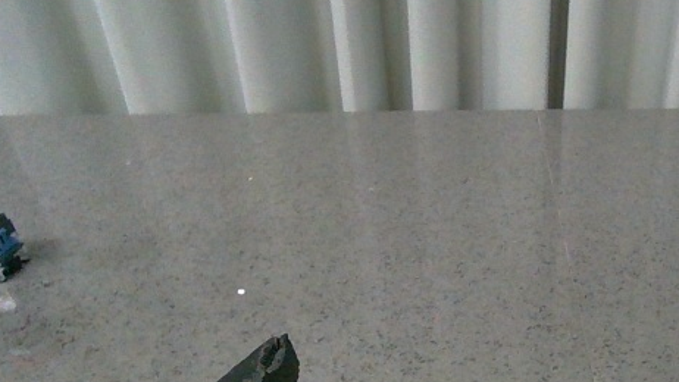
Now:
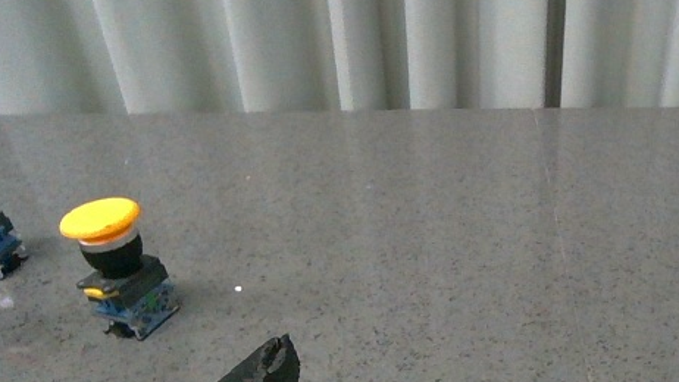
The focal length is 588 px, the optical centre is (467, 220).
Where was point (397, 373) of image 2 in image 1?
[402, 378]
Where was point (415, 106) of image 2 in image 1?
[417, 107]
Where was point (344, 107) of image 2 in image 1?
[346, 109]
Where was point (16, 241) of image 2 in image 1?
[18, 243]
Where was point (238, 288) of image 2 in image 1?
[241, 291]
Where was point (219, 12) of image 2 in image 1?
[221, 12]
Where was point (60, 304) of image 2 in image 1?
[63, 307]
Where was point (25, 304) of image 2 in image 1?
[27, 307]
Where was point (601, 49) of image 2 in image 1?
[605, 50]
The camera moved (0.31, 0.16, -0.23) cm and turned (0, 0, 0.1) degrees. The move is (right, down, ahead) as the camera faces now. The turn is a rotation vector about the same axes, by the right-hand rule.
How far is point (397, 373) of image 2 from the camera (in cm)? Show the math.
Same point in image 1: (402, 378)
Lens distortion: small
Corrected for the turn = (402, 378) rotated by (0, 0, -0.1) degrees = (402, 378)
Shift in x = 402 - 397 = 5 px, too small to triangulate
Depth by eye ≈ 31.9 cm
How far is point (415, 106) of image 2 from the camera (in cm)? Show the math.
Same point in image 1: (417, 107)
Lens distortion: small
Corrected for the turn = (417, 107) rotated by (0, 0, -0.1) degrees = (417, 107)
Shift in x = 417 - 415 = 2 px, too small to triangulate
Depth by eye ≈ 71.4 cm
